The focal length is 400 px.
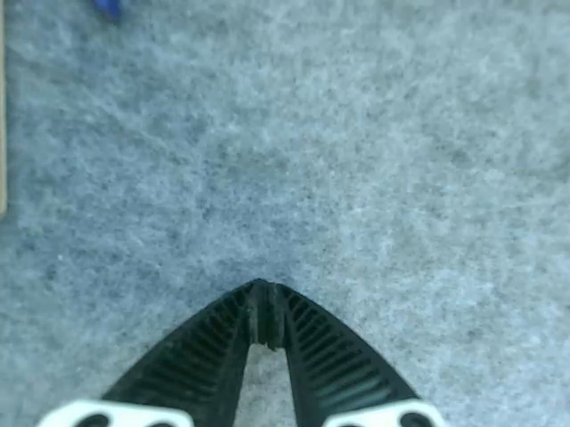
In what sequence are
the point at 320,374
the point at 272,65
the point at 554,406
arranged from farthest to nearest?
the point at 554,406
the point at 272,65
the point at 320,374

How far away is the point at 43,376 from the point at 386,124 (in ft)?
0.396

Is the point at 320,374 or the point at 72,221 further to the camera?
the point at 72,221

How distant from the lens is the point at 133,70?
0.336 ft

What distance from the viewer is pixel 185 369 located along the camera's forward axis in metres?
0.082

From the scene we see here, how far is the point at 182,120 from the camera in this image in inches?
4.13

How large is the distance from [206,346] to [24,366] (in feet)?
0.215

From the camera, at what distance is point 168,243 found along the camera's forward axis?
0.111 meters

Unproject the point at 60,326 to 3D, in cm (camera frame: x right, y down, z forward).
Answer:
(-6.7, 3.2, 11.4)

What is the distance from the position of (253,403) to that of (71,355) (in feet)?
0.177

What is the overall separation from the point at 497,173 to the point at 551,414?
3.11 inches

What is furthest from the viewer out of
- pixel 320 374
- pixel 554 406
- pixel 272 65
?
pixel 554 406

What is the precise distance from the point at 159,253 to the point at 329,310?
1.99 inches

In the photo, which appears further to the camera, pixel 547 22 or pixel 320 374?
pixel 547 22

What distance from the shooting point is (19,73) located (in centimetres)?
10.2

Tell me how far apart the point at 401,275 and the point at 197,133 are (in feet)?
0.225

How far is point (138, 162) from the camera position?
0.350 feet

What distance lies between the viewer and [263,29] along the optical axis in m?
0.102

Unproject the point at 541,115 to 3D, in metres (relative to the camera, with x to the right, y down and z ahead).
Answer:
(0.065, -0.026, 0.108)

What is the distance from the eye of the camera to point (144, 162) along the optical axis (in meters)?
0.107

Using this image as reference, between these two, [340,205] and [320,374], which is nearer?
[320,374]

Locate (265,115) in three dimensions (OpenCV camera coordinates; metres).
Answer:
(-0.008, -0.026, 0.105)

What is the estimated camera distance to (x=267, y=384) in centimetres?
11.9
